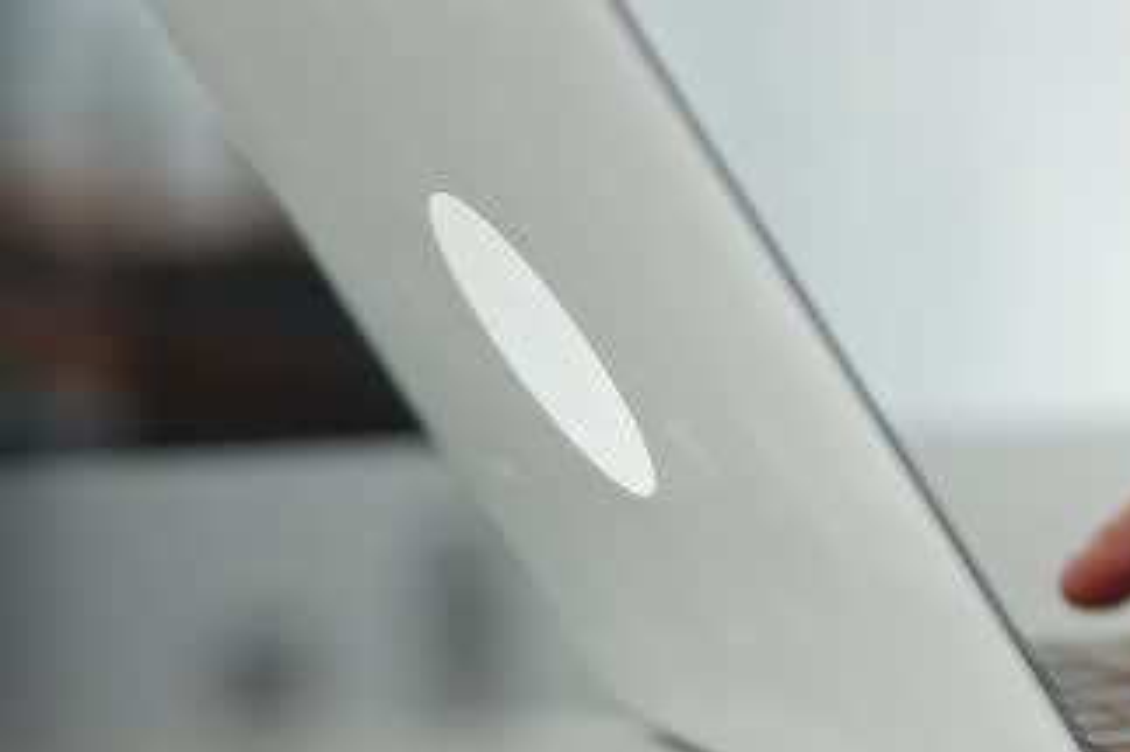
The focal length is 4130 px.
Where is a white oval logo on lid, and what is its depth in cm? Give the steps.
Position in the image: (544, 344)
Endpoints: (435, 194), (648, 494)
Span in the image = sqrt((648 - 435)^2 + (494 - 194)^2) = 368 px
Real span ≈ 6.1 cm
Depth = focal length * real span / span in the image = 4130 * 6.1 / 368 = 68.5 cm
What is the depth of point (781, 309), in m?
0.561
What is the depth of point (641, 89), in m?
0.557
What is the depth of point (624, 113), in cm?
56.3
